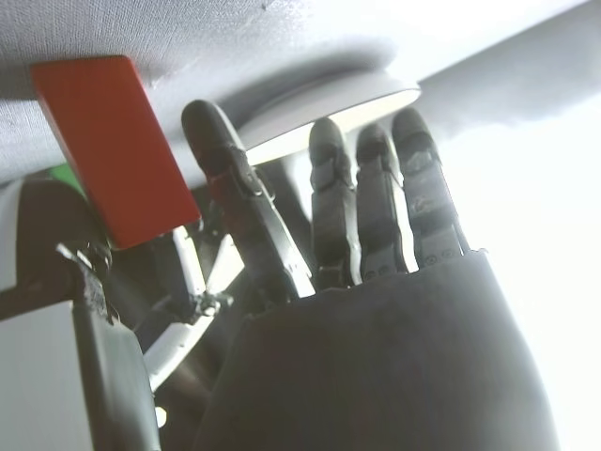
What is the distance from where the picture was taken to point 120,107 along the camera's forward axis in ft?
0.33

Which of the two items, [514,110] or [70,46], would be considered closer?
[70,46]

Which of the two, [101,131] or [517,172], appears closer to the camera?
[101,131]

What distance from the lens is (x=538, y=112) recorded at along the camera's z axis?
0.41 metres

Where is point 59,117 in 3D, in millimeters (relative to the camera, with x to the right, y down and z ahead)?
(-79, -37, 92)

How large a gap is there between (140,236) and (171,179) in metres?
0.02

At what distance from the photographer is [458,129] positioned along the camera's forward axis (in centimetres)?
47.7

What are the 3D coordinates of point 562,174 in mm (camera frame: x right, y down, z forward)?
(338, -92, 430)

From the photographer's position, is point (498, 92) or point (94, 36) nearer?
point (94, 36)

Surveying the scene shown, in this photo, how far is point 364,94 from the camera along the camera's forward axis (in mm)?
198

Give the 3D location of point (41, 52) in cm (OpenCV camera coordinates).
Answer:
(-7.7, -5.2, 8.2)

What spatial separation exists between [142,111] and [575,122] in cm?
49.1

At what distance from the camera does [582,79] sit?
36.1 centimetres

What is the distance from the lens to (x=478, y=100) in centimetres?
43.7

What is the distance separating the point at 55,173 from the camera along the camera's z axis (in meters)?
0.19

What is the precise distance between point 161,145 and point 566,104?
1.566 feet

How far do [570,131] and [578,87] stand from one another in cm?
5.4

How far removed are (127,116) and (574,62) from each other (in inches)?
18.57

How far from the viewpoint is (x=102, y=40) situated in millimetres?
88

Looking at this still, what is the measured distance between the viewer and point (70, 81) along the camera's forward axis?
0.09 m

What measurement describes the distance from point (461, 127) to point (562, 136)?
0.13 metres
